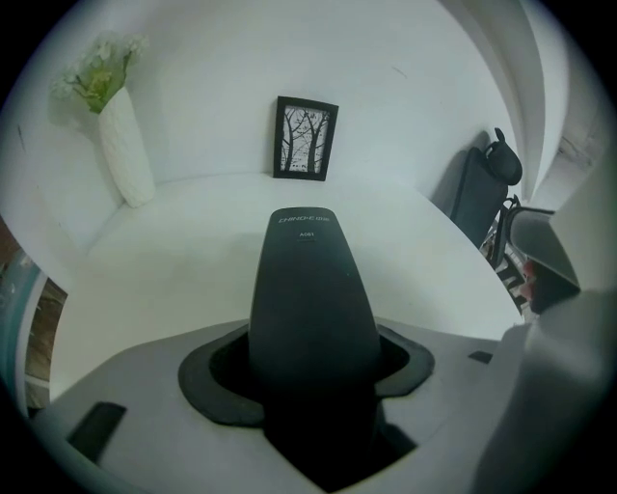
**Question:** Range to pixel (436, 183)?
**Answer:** 42.9cm

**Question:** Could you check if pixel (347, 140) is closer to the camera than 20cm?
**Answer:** No

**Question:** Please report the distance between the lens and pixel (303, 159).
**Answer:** 26.5cm

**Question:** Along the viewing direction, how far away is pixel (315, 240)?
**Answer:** 10.0cm

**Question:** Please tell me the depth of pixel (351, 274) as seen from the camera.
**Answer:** 8.8cm

